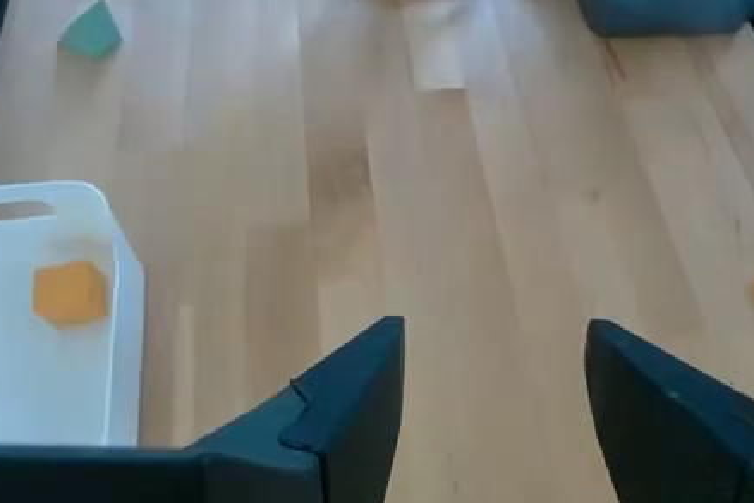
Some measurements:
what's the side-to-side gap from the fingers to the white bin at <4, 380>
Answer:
Left by 28.9 cm
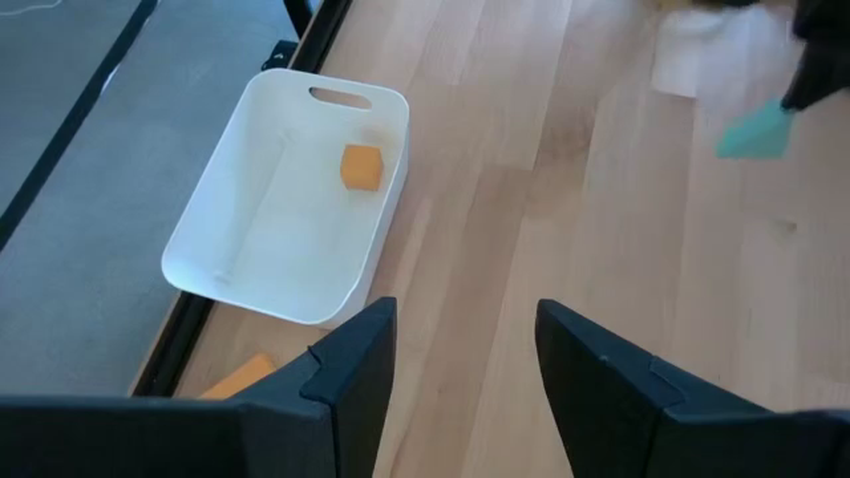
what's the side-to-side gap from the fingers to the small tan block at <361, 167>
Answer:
Left by 7.2 cm
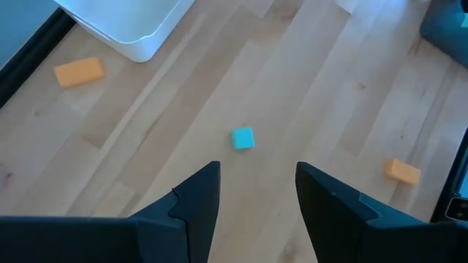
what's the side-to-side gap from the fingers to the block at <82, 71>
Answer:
Left by 24.8 cm
